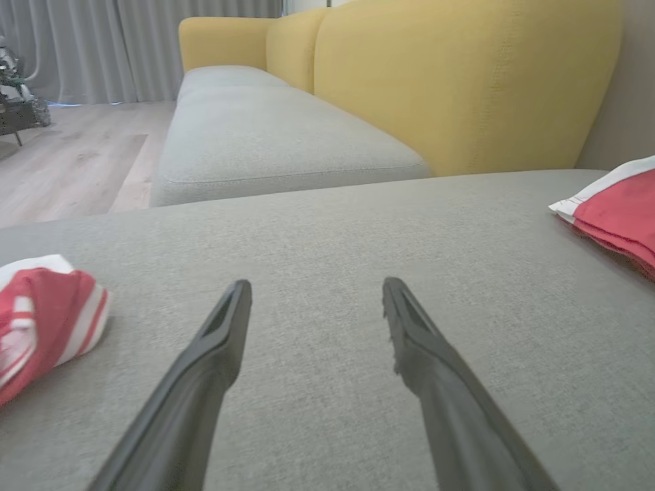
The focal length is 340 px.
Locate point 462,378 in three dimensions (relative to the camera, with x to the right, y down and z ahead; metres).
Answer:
(0.027, 0.027, 0.069)

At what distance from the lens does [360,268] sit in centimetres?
27.3

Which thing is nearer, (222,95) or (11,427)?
(11,427)

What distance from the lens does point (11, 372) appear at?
15.2 cm

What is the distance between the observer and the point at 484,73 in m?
0.595

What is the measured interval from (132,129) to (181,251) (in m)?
2.390

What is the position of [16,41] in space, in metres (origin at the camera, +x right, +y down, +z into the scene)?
(-2.691, -1.769, 2.564)

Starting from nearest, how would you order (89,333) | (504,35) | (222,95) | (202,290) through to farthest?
(89,333)
(202,290)
(504,35)
(222,95)

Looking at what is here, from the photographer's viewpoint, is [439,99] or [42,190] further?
[42,190]

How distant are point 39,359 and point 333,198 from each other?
11.91 inches

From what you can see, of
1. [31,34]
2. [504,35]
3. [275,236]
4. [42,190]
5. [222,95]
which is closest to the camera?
[275,236]

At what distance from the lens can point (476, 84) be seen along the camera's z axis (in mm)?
611

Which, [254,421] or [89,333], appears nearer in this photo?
[254,421]

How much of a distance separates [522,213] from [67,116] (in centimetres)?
322.3

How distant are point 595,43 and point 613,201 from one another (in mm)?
479

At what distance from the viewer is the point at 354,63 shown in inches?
42.06

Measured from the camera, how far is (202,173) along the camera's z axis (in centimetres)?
58.3

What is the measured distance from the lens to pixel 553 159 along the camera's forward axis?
702 millimetres

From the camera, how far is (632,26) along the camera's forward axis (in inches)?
23.79

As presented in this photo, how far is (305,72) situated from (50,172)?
1.298 metres

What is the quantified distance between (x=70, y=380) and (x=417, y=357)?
0.653 feet

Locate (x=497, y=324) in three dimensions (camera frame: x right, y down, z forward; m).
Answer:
(0.114, 0.053, 0.229)

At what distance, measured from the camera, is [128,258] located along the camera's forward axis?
27.9 cm
